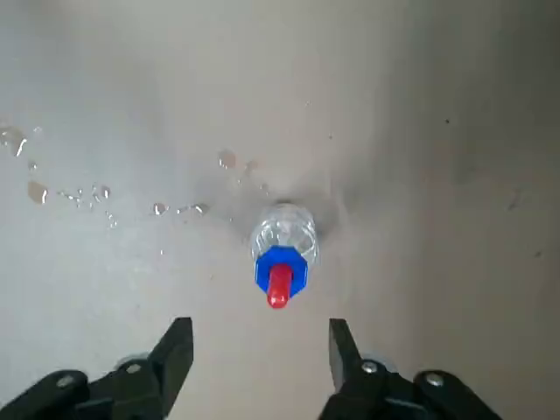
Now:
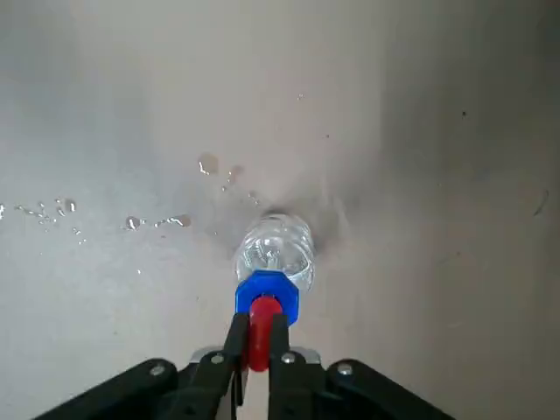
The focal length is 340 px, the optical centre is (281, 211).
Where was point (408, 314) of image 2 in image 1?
[398, 296]
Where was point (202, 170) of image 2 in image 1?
[221, 164]
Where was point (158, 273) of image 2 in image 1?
[179, 254]
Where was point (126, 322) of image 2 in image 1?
[149, 297]
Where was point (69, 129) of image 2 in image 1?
[107, 126]
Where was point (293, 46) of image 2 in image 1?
[304, 60]
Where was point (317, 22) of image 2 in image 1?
[324, 39]
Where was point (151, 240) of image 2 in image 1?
[175, 224]
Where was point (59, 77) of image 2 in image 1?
[102, 81]
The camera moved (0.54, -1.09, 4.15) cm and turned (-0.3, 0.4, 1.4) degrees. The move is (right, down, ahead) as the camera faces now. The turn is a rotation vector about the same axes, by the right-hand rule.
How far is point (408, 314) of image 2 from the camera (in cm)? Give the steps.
In image 1: (398, 296)
Lens distortion: small
Without the rotation = (398, 296) rotated by (0.3, -0.4, -1.4) degrees = (397, 291)
Parallax in y = 291 - 314 = -23 px
Pixels from centre = 291 - 211 = 80 px
Depth = (focal length * move down - pixels from centre * move ahead) / parallax = (340 * (-1.09) - 80 * 4.15) / (-23) = (-370.6 - 332) / (-23) = -702.6 / (-23) = 30.5 cm
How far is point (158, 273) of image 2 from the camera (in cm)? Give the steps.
In image 1: (179, 254)
Lens distortion: small
Without the rotation = (179, 254) rotated by (0.3, -0.4, -1.4) degrees = (178, 255)
Parallax in x = 178 - 158 = 20 px
Pixels from centre = 178 - 281 = -103 px
Depth = (focal length * move right - pixels from centre * move ahead) / parallax = (340 * 0.54 - (-103) * 4.15) / 20 = (183.6 - (-427.45)) / 20 = 611.05 / 20 = 30.6 cm
